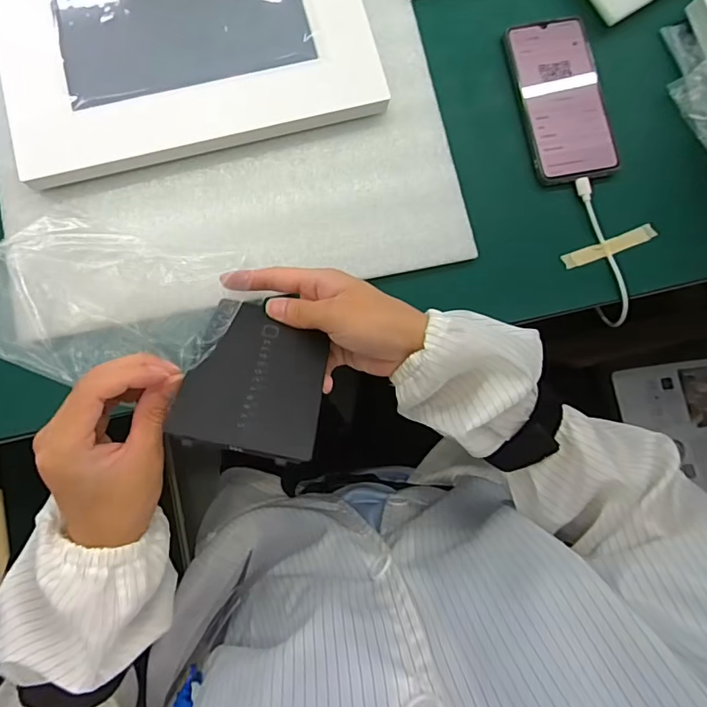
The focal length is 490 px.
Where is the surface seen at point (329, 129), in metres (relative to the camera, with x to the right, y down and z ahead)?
(-0.022, -0.191, 0.398)

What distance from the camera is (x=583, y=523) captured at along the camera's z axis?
36.1 centimetres

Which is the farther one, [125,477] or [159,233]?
[159,233]

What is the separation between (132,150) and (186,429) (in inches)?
9.71

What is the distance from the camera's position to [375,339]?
0.323m

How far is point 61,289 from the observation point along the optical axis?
33.8 cm

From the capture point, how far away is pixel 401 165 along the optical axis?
0.405m

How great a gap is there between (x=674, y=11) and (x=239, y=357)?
1.624 ft

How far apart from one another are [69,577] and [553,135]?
474 mm

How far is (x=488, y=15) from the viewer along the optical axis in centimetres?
42.0

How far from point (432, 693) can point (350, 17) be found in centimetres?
45.5

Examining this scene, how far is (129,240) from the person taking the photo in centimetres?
37.3

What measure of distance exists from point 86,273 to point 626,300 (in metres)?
0.434

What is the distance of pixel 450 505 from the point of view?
0.430 meters

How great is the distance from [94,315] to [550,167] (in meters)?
0.388

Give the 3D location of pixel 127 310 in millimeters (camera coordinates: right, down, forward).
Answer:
(-171, -33, 353)

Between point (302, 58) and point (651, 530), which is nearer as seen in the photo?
point (651, 530)

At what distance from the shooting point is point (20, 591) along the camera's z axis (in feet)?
0.903

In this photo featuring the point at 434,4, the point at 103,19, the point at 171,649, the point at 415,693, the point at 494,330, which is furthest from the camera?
the point at 171,649

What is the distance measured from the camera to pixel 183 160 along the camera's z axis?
38.4cm

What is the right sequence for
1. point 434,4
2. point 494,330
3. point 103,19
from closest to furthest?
point 494,330 < point 103,19 < point 434,4

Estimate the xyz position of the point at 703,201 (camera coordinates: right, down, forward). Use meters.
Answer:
(0.292, -0.131, 0.429)

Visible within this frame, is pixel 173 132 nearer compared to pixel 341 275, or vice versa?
pixel 341 275
